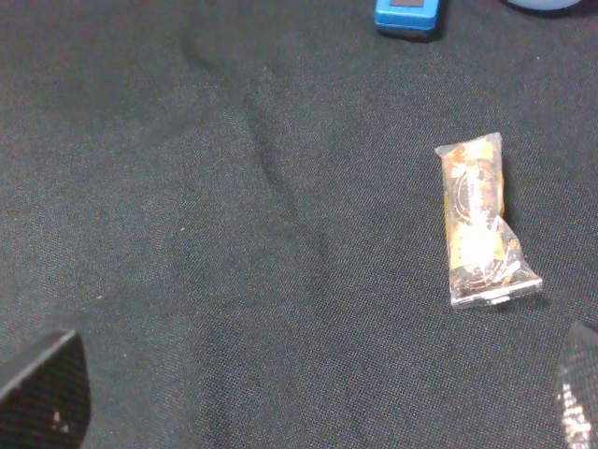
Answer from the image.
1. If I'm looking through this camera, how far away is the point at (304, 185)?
17.0 inches
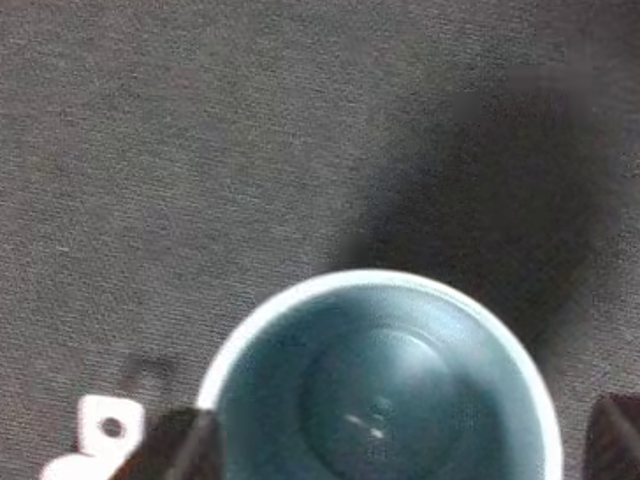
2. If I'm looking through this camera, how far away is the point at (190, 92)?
12.0 inches
